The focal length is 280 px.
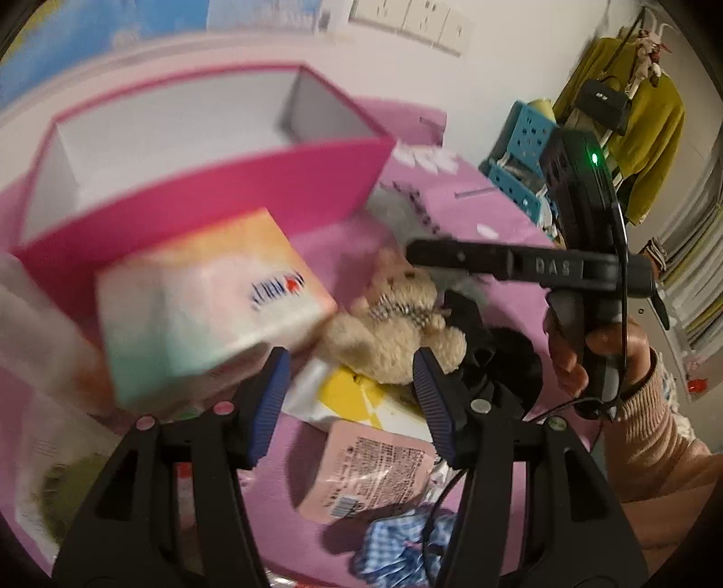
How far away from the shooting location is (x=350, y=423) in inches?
5.93

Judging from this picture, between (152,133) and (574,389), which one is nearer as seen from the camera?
(574,389)

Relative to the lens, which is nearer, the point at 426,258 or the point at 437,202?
the point at 426,258

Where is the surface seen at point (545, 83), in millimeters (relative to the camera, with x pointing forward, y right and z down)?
(525, 602, -616)

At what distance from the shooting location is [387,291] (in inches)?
6.59

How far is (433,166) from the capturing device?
393 mm

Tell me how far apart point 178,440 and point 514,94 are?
0.861 metres

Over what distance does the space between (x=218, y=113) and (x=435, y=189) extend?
287 millimetres

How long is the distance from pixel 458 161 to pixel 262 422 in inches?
19.46

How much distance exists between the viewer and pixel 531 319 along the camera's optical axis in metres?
0.258

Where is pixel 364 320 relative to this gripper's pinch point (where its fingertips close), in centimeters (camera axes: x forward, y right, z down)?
(2.5, 0.8, -1.4)

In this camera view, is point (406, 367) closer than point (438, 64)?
Yes

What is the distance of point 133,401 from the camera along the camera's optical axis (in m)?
0.097

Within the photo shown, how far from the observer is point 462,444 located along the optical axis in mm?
64

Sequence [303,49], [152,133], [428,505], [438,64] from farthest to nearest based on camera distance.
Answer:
[438,64]
[303,49]
[152,133]
[428,505]

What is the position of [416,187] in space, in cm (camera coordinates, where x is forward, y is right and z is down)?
(33.6, 8.4, -12.3)

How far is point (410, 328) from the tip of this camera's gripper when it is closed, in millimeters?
39

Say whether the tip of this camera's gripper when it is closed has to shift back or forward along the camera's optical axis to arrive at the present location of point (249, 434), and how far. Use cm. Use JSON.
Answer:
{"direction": "back", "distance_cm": 6.4}

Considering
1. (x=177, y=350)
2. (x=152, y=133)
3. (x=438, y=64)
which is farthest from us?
(x=438, y=64)

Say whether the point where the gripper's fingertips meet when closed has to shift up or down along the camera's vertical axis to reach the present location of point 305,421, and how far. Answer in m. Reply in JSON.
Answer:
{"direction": "down", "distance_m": 0.051}

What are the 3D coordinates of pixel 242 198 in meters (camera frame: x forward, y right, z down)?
(0.162, -0.069, -0.054)

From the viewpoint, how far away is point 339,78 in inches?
12.48

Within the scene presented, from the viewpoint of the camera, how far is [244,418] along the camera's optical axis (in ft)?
0.237

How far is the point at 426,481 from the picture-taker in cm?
14.2

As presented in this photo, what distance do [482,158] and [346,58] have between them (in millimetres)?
586

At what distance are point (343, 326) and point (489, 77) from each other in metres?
0.634

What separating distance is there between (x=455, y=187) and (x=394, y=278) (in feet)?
0.861
